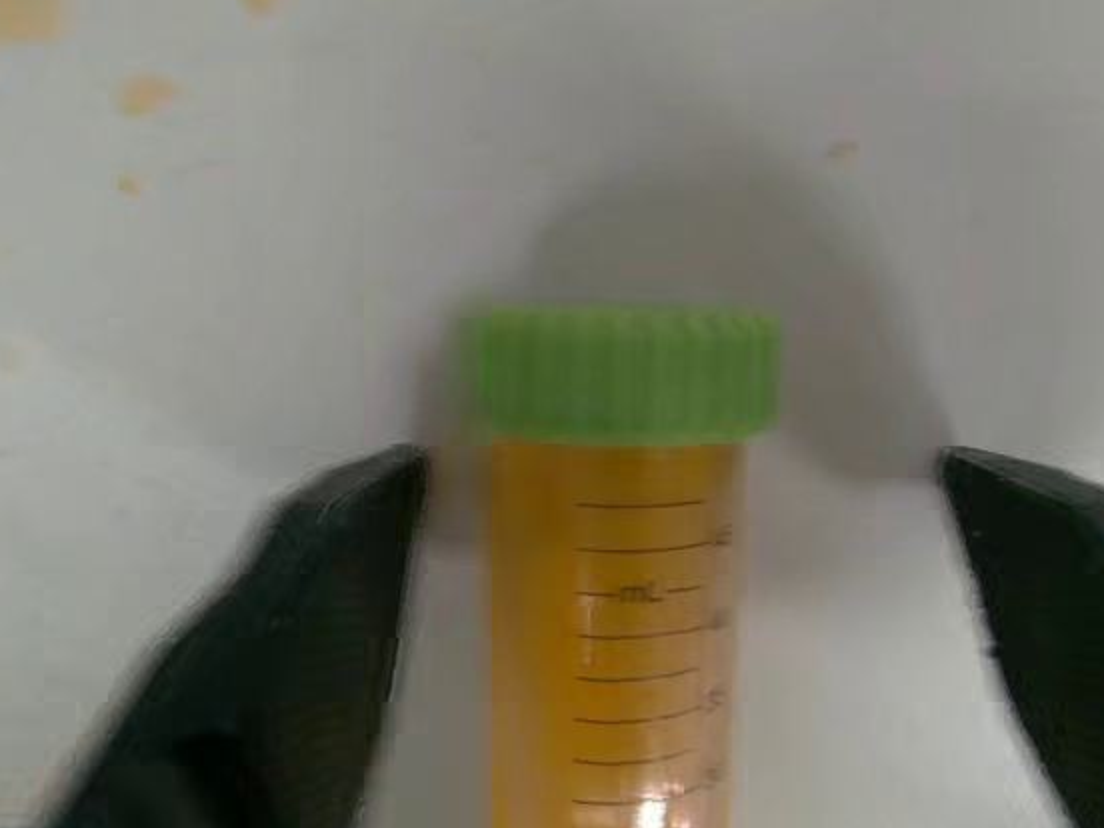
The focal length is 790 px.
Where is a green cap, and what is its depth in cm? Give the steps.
Pixel: (569, 375)
Edge pixels: (477, 377), (777, 377)
Apparent size = 777 - 477 = 300 px
Physical size ≈ 3.3 cm
Depth = focal length · physical size / apparent size = 790 · 3.3 / 300 = 8.7 cm
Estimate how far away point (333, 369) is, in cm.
10.0
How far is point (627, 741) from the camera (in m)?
0.087
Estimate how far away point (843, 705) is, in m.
0.096
